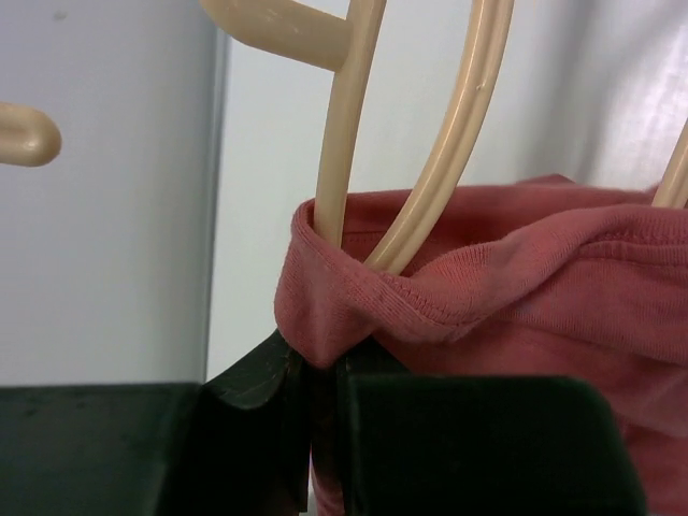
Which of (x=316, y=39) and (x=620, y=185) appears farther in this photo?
(x=620, y=185)

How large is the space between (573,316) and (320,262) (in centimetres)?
7.9

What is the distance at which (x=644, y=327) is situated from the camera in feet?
0.379

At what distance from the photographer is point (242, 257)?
48.3 cm

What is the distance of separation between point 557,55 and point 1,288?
0.519 meters

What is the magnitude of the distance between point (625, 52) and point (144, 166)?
0.455 metres

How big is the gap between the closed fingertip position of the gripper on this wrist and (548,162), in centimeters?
21.0

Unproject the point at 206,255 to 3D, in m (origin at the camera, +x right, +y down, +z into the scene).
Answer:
(-0.178, -0.004, 0.530)

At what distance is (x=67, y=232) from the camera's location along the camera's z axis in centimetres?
43.5

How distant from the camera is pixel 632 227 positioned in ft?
0.369

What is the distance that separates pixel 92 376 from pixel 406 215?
0.537 meters

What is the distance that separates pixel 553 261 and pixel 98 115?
1.518 feet

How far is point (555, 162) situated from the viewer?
27.9cm

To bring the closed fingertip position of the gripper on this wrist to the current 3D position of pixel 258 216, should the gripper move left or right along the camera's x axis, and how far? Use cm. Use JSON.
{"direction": "left", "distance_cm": 9.1}

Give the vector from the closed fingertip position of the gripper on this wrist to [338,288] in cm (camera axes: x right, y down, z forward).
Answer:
(0.5, -1.2, -6.2)

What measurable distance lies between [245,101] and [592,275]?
41.5 cm

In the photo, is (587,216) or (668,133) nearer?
(587,216)

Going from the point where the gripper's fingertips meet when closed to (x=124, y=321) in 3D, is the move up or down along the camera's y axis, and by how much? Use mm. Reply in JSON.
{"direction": "down", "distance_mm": 59}

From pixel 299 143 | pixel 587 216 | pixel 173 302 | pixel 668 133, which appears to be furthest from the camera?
pixel 173 302

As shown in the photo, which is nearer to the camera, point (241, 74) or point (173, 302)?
point (241, 74)

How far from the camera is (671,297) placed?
0.113 m

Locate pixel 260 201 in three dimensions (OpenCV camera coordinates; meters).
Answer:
(-0.094, -0.061, 0.453)

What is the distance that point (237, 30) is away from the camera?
81 mm

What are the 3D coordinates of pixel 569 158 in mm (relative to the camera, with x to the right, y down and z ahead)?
(145, -65, 274)

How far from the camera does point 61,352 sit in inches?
18.44

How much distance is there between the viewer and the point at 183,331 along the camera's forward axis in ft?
1.878

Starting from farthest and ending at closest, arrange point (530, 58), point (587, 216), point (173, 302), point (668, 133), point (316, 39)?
point (173, 302)
point (530, 58)
point (668, 133)
point (587, 216)
point (316, 39)
